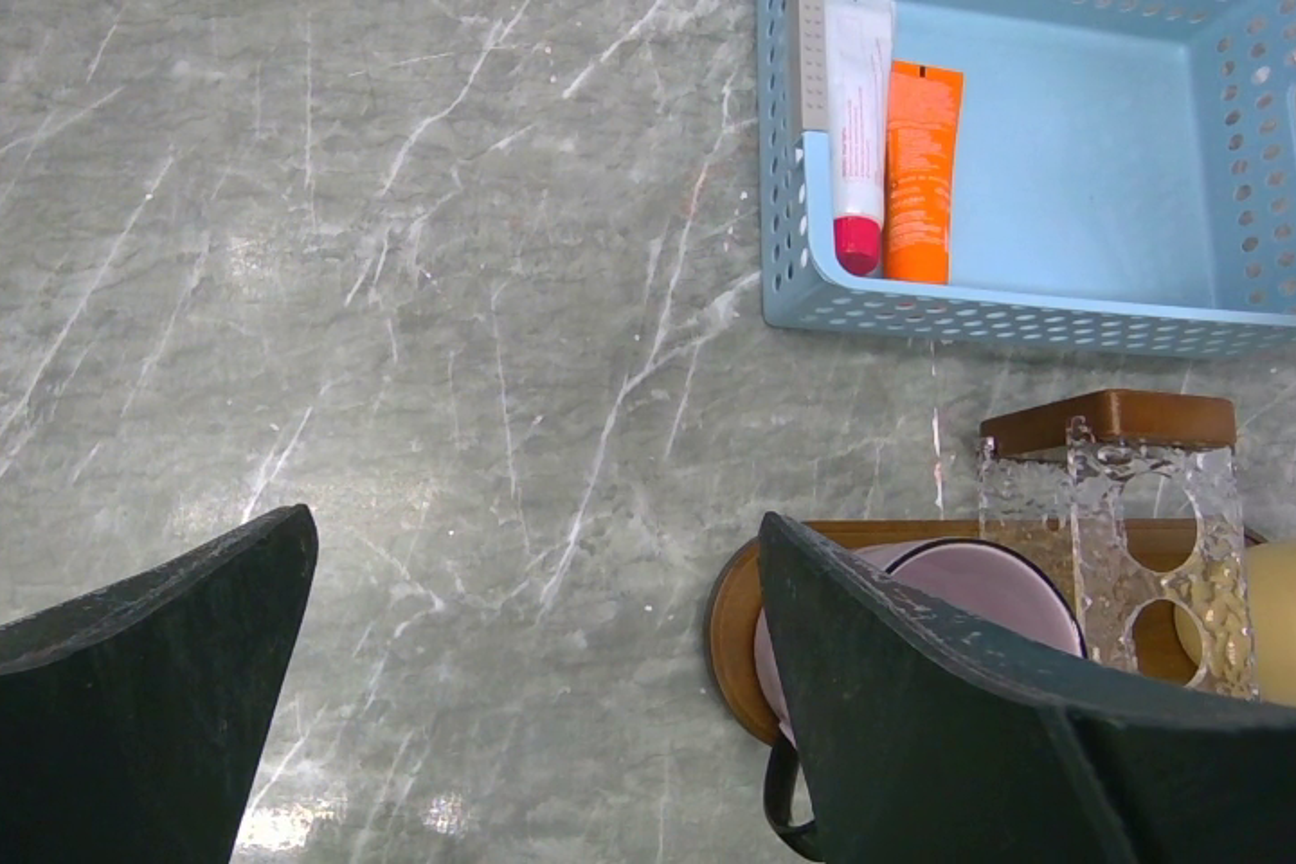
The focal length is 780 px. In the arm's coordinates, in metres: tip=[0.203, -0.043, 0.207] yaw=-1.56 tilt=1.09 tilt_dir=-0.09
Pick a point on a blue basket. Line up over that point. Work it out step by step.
Blue basket: at (1142, 243)
Spot straight below the gripper: (466, 560)
Gap right in the image ≈ 0.363 m
Gap up in the image ≈ 0.179 m
Image right, in the arm's axes = (cos(yaw), sin(yaw)) = (cos(-1.56), sin(-1.56)) = (0.011, -1.000)
Image up, in the arm's axes = (-sin(yaw), cos(yaw)) = (1.000, 0.011)
Move = gap right × image right + gap up × image up = 0.363 × (0.011, -1.000) + 0.179 × (1.000, 0.011) = (0.183, -0.361) m
Target = tip + move = (0.203, -0.043) + (0.183, -0.361) = (0.386, -0.404) m
Distance to move = √(0.183² + (-0.361)²) = 0.405 m
Already lined up (within 0.02 m)? 0.405 ≥ 0.02, so no
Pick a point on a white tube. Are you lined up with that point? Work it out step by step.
White tube: at (850, 85)
Spot straight below the gripper: (466, 560)
Gap right in the image ≈ 0.180 m
Gap up in the image ≈ 0.238 m
Image right, in the arm's axes = (cos(yaw), sin(yaw)) = (cos(-1.56), sin(-1.56)) = (0.011, -1.000)
Image up, in the arm's axes = (-sin(yaw), cos(yaw)) = (1.000, 0.011)
Move = gap right × image right + gap up × image up = 0.180 × (0.011, -1.000) + 0.238 × (1.000, 0.011) = (0.240, -0.177) m
Target = tip + move = (0.203, -0.043) + (0.240, -0.177) = (0.443, -0.220) m
Distance to move = √(0.240² + (-0.177)²) = 0.298 m
Lined up (within 0.02 m)? 0.298 ≥ 0.02, so no
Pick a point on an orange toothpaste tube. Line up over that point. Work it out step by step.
Orange toothpaste tube: at (924, 89)
Spot straight below the gripper: (466, 560)
Gap right in the image ≈ 0.226 m
Gap up in the image ≈ 0.247 m
Image right, in the arm's axes = (cos(yaw), sin(yaw)) = (cos(-1.56), sin(-1.56)) = (0.011, -1.000)
Image up, in the arm's axes = (-sin(yaw), cos(yaw)) = (1.000, 0.011)
Move = gap right × image right + gap up × image up = 0.226 × (0.011, -1.000) + 0.247 × (1.000, 0.011) = (0.249, -0.223) m
Target = tip + move = (0.203, -0.043) + (0.249, -0.223) = (0.452, -0.266) m
Distance to move = √(0.249² + (-0.223)²) = 0.334 m
Already lined up (within 0.02 m)? 0.334 ≥ 0.02, so no
